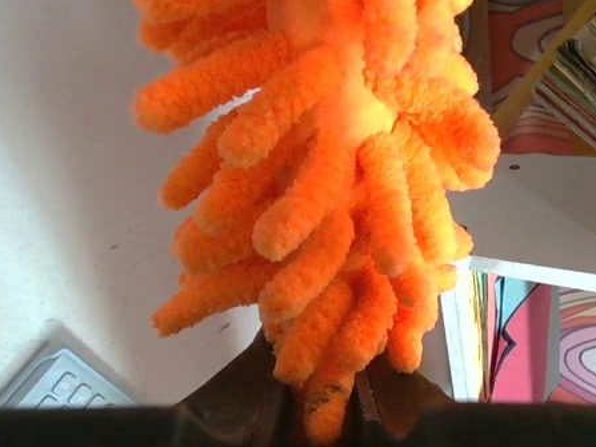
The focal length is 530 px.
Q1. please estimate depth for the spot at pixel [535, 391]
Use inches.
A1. 17.3 in

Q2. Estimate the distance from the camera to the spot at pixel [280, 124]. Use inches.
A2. 3.4 in

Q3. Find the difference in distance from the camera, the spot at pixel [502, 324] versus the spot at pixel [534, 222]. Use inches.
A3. 2.1 in

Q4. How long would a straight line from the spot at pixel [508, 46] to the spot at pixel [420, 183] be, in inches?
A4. 24.1 in

